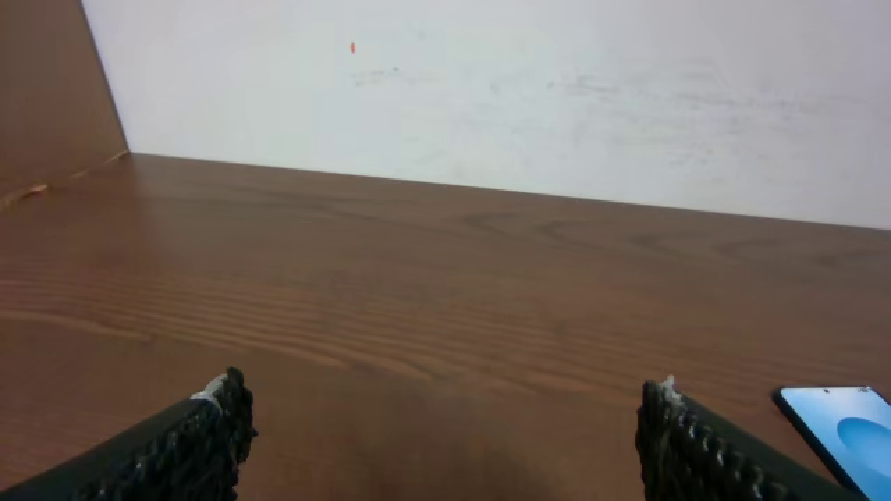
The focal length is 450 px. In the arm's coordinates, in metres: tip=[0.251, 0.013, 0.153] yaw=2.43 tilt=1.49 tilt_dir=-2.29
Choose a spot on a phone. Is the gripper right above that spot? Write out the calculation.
Phone: pixel (840, 416)
Where the gripper would land: below the picture
Offset right in the picture: about 0.273 m
Offset up in the picture: about 0.139 m
Picture right, in the arm's axes = (cos(yaw), sin(yaw)) = (cos(2.43), sin(2.43)) = (-0.757, 0.653)
Picture up, in the arm's axes = (-sin(yaw), cos(yaw)) = (-0.653, -0.757)
Move = offset right * picture right + offset up * picture up = 0.273 * (-0.757, 0.653) + 0.139 * (-0.653, -0.757) = (-0.297, 0.073) m
Target = tip + move = (0.251, 0.013) + (-0.297, 0.073) = (-0.046, 0.086) m
Distance to move = sqrt((-0.297)^2 + 0.073^2) = 0.306 m
Lined up (within 0.02 m)? 0.306 >= 0.02, so no
